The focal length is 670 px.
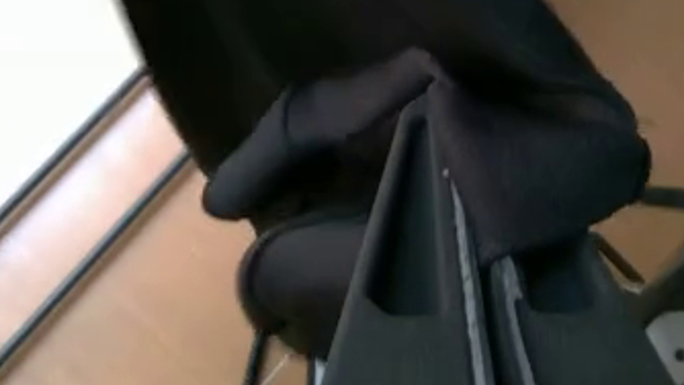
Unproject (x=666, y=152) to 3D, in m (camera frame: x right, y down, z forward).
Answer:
(0.676, -0.083, 1.335)

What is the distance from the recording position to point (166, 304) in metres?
1.253

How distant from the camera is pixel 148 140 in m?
1.292

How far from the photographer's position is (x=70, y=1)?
4.311ft

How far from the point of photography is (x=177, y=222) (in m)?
1.273

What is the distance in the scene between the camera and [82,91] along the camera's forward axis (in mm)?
1292

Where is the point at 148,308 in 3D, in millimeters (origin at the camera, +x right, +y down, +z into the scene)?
(-341, 202, 1249)

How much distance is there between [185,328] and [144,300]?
0.089m

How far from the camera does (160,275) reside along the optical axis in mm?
1259

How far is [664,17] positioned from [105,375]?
52.74 inches

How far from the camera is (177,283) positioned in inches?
49.55

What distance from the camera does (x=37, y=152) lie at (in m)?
1.270

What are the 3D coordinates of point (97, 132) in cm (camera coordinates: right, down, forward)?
(-45.1, -11.6, 128.7)

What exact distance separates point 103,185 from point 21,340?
0.295 meters

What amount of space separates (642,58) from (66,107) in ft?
3.843

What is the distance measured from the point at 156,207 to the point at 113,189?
8.5 centimetres

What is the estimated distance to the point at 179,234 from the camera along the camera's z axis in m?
1.271

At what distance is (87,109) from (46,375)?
0.473 meters
